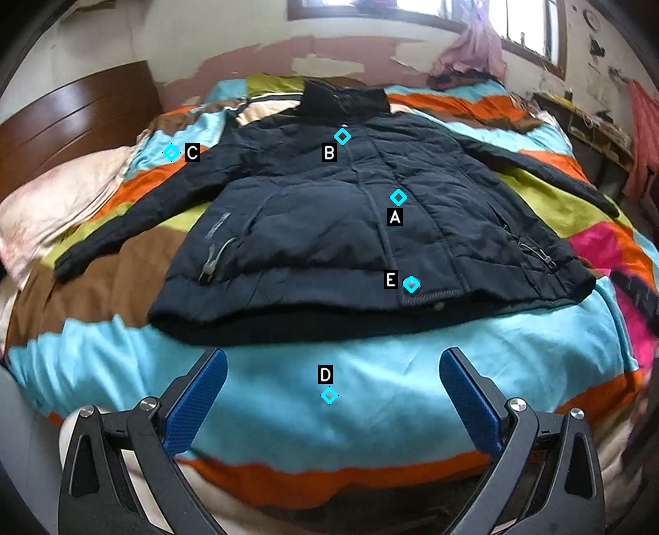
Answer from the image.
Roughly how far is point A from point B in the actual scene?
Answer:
approximately 28.7 cm
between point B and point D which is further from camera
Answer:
point B
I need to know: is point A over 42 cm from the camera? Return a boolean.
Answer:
false
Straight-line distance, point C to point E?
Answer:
approximately 61.8 cm
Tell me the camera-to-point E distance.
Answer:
approximately 15.1 cm
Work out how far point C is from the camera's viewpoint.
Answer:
approximately 46.4 cm
